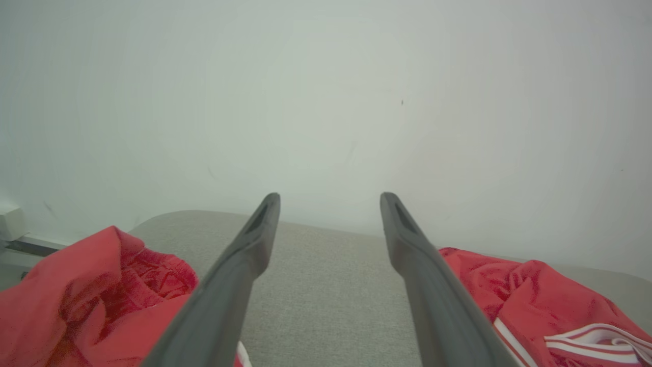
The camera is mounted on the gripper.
(1) does point (x=252, y=75) sit further than 40 cm away from the lens
[A] Yes
[B] No
Solution: [A] Yes
(2) the depth at point (x=235, y=195)?
[A] 25.8 cm
[B] 16.6 cm
[C] 62.3 cm
[D] 40.1 cm
Solution: [C] 62.3 cm
(3) Would you say point (x=542, y=318) or point (x=485, y=214) is farther from the camera?
[A] point (x=542, y=318)
[B] point (x=485, y=214)
Solution: [B] point (x=485, y=214)
(4) What's the camera depth reading for point (x=298, y=196)?
[A] 61.7 cm
[B] 239.2 cm
[C] 121.4 cm
Solution: [A] 61.7 cm
(5) What's the distance between point (x=298, y=196) and point (x=252, y=75)?
[A] 14.4 cm
[B] 29.0 cm
[C] 58.5 cm
[D] 7.2 cm
Solution: [B] 29.0 cm
(6) From where this photo was taken, how far away is point (x=156, y=333)?
[A] 82.3 cm
[B] 30.3 cm
[C] 49.9 cm
[D] 18.4 cm
Solution: [D] 18.4 cm
(7) what is distance of point (x=430, y=100) to the camera
[A] 214.4 cm
[B] 106.0 cm
[C] 25.9 cm
[D] 52.4 cm
Solution: [D] 52.4 cm
